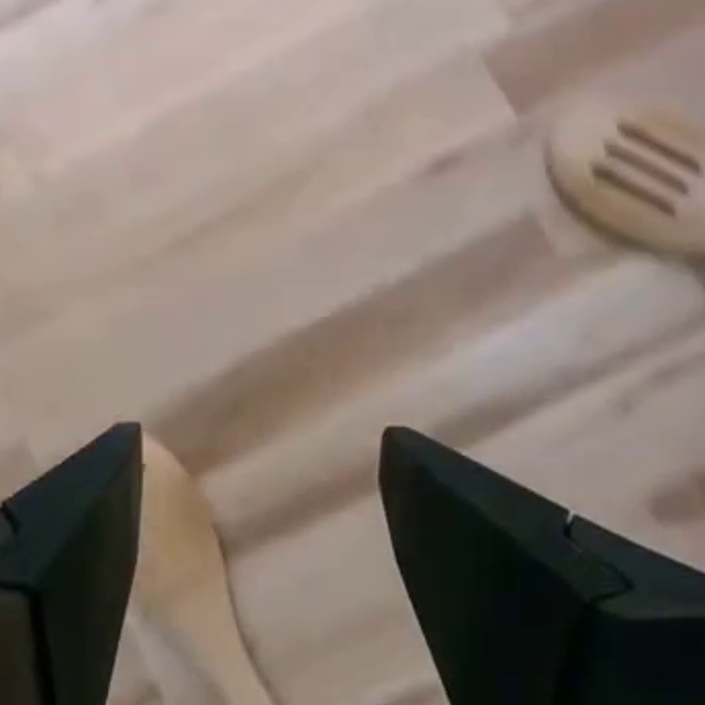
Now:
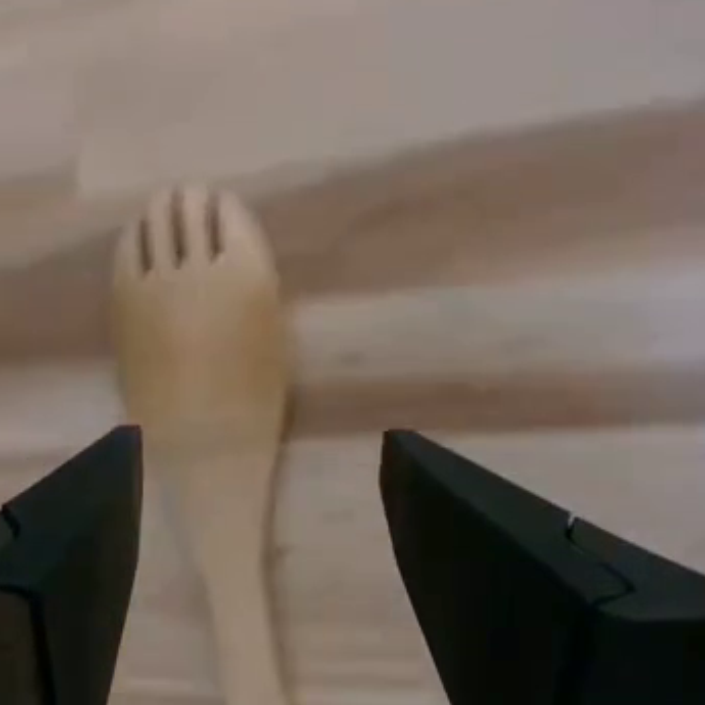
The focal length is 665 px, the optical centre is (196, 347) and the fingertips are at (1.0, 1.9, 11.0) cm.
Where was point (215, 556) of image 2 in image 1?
[214, 661]
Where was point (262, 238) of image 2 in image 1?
[163, 447]
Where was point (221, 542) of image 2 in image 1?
[214, 649]
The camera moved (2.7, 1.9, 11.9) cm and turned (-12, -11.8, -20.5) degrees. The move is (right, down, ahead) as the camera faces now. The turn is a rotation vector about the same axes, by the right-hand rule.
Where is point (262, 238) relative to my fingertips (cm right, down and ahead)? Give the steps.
Match in image 1: (163, 447)
Lens distortion: small
With the camera's turn undone = (163, 447) rotated by (12, 11.8, 20.5) degrees = (290, 316)
Shift in y = 316 - 238 = 78 px
Pixels from centre = 316 - 347 = -31 px
Depth = (focal length * move down - pixels from centre * move ahead) / shift = (665 * 1.9 - (-31) * 11.9) / 78 = (1263.5 - (-368.9)) / 78 = 1632.4 / 78 = 20.9 cm
Right of the camera = (x - centre x) * depth / focal length = (262 - 196) * 20.9 / 665 = 2.1 cm
Down from the camera = (y - centre y) * depth / focal length = (238 - 347) * 20.9 / 665 = -3.4 cm
Offset = (right, down, depth) - fingertips = (2.1, -3.4, 20.9) - (1.0, 1.9, 11.0) = (1.1, -5.3, 9.9) cm
Between the fingers? no
